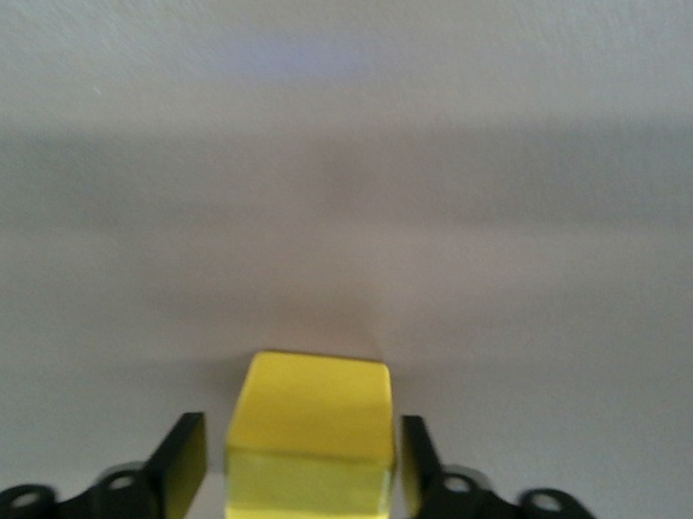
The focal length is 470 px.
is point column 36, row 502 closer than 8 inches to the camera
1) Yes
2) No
1
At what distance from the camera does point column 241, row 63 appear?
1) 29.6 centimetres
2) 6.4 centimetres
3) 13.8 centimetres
3
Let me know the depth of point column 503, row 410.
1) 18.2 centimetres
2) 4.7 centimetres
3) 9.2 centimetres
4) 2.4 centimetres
1
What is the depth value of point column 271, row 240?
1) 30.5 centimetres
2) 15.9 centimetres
2
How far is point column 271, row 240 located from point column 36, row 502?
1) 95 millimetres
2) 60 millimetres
1
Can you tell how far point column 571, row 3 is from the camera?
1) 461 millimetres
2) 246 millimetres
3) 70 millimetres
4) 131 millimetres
4
